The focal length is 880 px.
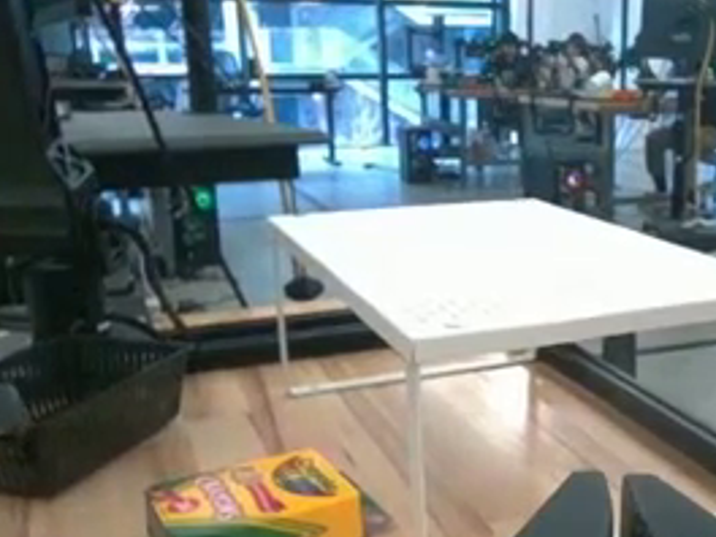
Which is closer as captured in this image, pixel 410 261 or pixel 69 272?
pixel 410 261

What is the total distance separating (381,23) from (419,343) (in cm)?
391.8

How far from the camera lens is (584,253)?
0.534 meters

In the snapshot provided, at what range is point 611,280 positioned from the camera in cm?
46.1

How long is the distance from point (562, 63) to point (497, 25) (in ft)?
1.204

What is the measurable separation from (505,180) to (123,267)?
132.50 inches

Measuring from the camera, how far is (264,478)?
0.499 metres

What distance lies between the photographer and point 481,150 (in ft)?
13.189

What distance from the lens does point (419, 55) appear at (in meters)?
4.140

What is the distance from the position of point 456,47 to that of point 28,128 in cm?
361.9

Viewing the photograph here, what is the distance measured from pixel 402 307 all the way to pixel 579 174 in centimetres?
357.6

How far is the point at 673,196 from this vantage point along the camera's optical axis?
12.923 feet

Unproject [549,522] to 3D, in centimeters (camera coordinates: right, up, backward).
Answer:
(1.9, -2.5, -8.5)

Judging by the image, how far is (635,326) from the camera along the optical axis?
15.84 inches

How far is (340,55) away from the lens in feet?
13.602

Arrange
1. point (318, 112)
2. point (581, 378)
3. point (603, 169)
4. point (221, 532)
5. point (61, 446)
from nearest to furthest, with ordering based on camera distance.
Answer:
1. point (221, 532)
2. point (61, 446)
3. point (581, 378)
4. point (603, 169)
5. point (318, 112)

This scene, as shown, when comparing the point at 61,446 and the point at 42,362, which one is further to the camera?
the point at 42,362

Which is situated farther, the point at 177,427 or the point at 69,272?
the point at 69,272

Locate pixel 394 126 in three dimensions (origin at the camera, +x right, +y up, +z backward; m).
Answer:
(0.186, 0.641, -4.142)

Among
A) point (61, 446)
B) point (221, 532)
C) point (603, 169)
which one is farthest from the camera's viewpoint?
point (603, 169)

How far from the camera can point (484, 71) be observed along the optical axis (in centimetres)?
406.8

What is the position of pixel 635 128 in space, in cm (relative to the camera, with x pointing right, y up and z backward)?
(131.4, 66.9, -408.1)

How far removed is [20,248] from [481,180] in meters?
3.425
